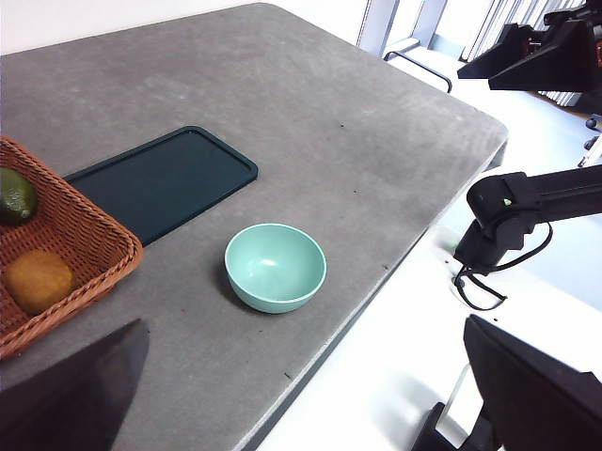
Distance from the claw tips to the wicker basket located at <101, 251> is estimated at 43.3 cm.
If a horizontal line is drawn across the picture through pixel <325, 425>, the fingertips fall above it.
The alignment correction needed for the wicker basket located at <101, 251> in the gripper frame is 23.6 cm left and 12.6 cm down.
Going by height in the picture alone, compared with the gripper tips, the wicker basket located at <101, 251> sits higher.
